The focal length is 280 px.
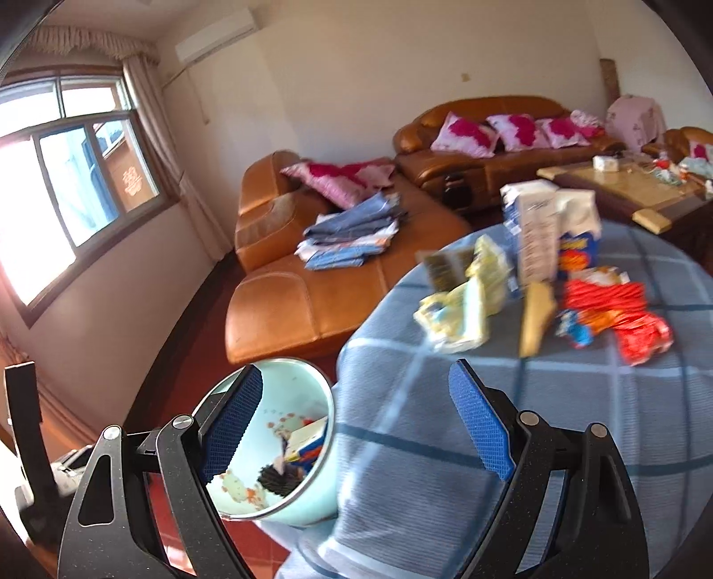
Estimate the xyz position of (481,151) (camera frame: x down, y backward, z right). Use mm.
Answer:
(-1048, -1688, 956)

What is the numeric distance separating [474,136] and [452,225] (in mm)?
1356

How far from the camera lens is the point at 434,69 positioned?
1.92 m

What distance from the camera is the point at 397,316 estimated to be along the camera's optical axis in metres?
0.33

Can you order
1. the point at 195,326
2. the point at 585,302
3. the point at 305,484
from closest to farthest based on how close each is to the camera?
the point at 305,484 < the point at 585,302 < the point at 195,326

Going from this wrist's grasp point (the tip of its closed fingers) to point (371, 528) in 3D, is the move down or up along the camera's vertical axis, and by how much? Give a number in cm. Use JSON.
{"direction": "down", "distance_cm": 13.4}

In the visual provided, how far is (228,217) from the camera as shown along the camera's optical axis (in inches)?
100.67

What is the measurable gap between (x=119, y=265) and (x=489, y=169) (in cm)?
253.0

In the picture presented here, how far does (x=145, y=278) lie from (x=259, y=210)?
1.07m

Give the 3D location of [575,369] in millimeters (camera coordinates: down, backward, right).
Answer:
(74, -192, 213)

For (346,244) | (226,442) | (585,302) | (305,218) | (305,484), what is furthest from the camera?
(305,218)

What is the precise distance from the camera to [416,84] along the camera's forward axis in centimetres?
201.6

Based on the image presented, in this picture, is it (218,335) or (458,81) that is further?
(458,81)

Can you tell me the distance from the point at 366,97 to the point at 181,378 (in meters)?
2.69

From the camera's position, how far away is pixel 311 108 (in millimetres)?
2114

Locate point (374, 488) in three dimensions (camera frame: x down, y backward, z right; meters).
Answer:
(0.150, -0.171, 0.017)

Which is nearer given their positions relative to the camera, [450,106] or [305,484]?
[305,484]

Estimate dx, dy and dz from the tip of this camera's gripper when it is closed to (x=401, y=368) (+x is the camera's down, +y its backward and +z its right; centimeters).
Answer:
(3.9, -13.6, 4.7)

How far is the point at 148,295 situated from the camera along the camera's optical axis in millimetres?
1531

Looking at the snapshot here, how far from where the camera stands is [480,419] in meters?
0.08

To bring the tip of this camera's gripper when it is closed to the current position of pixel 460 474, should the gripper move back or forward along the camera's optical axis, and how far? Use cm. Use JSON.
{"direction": "forward", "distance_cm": 3.4}

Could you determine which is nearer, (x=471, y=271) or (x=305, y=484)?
(x=305, y=484)

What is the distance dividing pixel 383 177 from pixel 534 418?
1882 mm

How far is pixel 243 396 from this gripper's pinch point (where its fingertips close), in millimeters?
56

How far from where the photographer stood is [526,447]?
56mm

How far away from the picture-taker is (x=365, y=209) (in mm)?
1105

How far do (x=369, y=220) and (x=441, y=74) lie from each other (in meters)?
2.20
